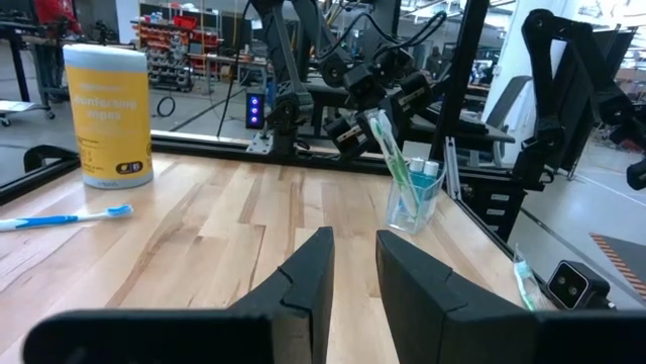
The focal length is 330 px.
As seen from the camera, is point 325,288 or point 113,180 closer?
point 325,288

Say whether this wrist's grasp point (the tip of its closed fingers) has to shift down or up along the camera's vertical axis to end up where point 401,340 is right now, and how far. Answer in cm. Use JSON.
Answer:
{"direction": "down", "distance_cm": 2.0}

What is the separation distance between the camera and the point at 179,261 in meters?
0.336

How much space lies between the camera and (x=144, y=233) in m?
0.372

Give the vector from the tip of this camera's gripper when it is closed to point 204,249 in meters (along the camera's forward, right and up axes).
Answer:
(0.247, -0.143, -0.051)

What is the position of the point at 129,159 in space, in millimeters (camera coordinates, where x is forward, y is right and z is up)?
(459, -278, 36)

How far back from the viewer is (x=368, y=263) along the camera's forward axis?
0.364 metres

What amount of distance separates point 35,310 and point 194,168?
0.299m

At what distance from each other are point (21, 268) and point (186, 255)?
0.150 metres

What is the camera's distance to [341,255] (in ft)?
1.224

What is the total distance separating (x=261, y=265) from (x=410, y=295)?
0.289 meters

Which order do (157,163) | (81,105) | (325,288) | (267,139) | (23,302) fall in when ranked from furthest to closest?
(267,139) > (157,163) > (81,105) > (23,302) > (325,288)

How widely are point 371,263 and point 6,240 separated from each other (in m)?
0.396

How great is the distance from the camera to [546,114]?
75.6cm

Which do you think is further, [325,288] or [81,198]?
[81,198]

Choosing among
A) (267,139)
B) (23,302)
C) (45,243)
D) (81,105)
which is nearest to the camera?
(23,302)

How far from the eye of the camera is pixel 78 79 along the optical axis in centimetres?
41.1

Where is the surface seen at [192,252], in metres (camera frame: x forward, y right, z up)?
(0.350, -0.144, -0.072)

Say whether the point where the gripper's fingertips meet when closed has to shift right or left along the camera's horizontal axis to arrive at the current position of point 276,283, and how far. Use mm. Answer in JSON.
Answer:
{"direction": "left", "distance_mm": 21}

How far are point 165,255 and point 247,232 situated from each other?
9.1 cm

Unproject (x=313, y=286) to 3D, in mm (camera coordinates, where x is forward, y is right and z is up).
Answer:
(67, -3, -21)

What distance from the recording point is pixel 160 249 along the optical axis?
0.351 m

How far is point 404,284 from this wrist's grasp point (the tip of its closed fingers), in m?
0.033

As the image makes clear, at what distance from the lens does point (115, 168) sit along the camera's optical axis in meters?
0.455

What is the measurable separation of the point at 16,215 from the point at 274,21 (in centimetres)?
48.9

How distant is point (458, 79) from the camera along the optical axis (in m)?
0.711

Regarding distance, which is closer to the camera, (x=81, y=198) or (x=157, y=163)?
(x=81, y=198)
